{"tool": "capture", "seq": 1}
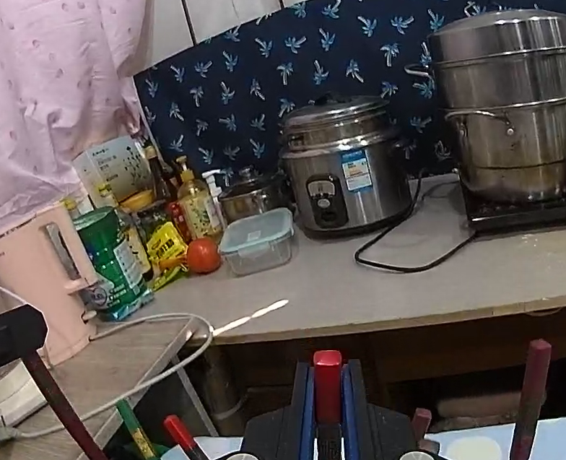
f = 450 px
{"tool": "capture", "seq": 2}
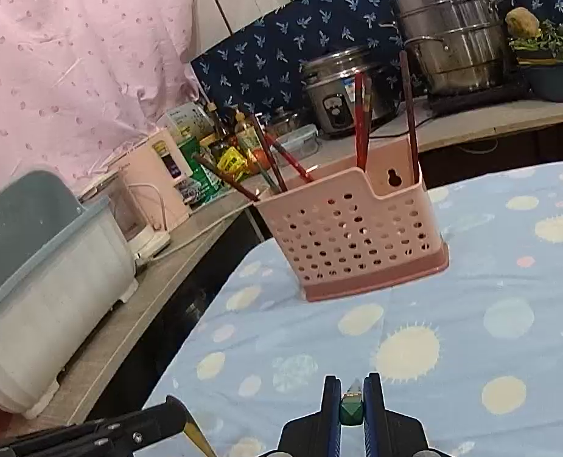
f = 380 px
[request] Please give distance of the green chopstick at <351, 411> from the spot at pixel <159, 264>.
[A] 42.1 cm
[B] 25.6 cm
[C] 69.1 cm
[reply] C
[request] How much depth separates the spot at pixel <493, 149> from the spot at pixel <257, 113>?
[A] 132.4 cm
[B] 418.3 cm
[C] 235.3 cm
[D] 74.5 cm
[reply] D
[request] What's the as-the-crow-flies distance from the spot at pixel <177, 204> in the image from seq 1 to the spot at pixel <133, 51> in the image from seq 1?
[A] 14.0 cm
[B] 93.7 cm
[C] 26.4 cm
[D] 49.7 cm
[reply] D
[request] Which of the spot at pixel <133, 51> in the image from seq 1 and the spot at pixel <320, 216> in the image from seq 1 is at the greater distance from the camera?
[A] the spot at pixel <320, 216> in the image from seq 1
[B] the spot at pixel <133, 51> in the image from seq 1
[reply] B
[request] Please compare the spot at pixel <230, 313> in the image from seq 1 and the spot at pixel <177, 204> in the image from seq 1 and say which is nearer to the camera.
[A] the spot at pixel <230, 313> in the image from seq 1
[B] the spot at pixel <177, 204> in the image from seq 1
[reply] A
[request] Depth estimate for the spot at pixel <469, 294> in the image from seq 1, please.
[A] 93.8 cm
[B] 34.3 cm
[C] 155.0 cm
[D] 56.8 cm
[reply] D
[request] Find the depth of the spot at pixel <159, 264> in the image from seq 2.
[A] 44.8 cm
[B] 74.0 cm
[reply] B
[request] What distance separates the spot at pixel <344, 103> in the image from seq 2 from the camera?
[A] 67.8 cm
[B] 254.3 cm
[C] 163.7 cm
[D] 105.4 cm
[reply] D
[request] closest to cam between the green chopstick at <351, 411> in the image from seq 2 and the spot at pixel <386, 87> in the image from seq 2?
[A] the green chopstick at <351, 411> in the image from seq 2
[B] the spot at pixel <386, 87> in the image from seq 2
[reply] A
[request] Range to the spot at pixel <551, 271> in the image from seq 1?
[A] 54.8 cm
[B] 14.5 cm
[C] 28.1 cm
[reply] A
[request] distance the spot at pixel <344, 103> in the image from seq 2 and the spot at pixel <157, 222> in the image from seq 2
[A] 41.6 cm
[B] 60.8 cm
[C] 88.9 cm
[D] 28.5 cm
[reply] B
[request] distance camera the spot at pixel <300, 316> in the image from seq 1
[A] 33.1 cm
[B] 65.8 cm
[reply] B
